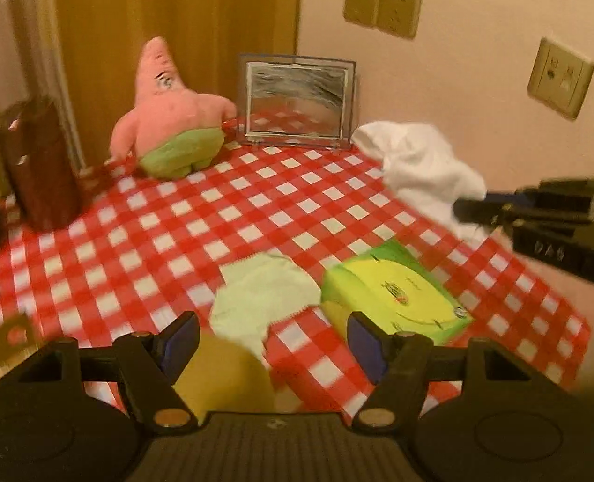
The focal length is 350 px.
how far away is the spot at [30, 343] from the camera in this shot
Roughly 30.4 centimetres from the viewpoint.

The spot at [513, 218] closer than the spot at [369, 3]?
Yes.

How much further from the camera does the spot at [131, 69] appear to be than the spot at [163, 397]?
46.2 centimetres behind.

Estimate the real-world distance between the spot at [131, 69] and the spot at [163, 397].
Looks like 63.5 centimetres.

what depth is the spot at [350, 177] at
61.0 centimetres or so.

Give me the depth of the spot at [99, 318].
Estimated at 36.4 centimetres.

